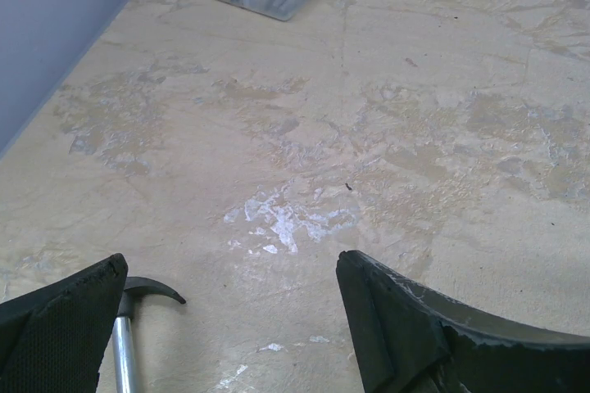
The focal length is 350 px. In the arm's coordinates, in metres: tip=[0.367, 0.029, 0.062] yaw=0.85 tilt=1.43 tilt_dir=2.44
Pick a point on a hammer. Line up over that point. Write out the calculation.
Hammer: at (141, 286)
Going straight down, the gripper lands at: (251, 297)
Gap right in the picture ≈ -0.058 m
Gap up in the picture ≈ 0.005 m
Picture right, in the arm's axes = (cos(yaw), sin(yaw)) = (cos(0.85), sin(0.85)) = (0.660, 0.751)
Picture up, in the arm's axes = (-sin(yaw), cos(yaw)) = (-0.751, 0.660)
Move = gap right × picture right + gap up × picture up = -0.058 × (0.660, 0.751) + 0.005 × (-0.751, 0.660) = (-0.042, -0.040) m
Goal = tip + move = (0.367, 0.029) + (-0.042, -0.040) = (0.325, -0.011) m
Distance to move = √((-0.042)² + (-0.040)²) = 0.058 m
Lined up before moving (within 0.02 m)? 0.058 ≥ 0.02, so no
